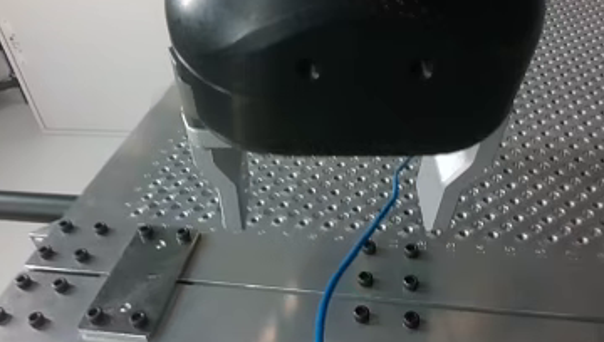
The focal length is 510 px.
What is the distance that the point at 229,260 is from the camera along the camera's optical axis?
36.9 centimetres

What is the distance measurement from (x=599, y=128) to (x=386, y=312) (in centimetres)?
29.6

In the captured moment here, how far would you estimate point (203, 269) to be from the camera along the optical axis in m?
0.36

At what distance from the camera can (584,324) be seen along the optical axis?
0.30 m

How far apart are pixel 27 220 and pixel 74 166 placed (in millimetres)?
1323

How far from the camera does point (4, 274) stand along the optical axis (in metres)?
1.36

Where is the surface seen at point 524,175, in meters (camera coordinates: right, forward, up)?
(0.184, 0.425, -0.004)

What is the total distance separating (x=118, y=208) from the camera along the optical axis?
427 mm

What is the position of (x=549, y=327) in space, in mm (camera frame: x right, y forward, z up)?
(149, 305, -94)

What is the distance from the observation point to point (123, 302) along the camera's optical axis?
0.34 metres

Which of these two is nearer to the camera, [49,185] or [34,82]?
[49,185]

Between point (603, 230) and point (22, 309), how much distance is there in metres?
0.41

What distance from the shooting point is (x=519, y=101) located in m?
0.52

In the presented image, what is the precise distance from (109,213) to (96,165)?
4.592 ft

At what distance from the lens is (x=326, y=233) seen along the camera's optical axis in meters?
0.38

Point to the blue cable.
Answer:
(334,279)

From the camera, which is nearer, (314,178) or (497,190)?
(497,190)

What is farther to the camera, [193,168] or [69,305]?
[193,168]
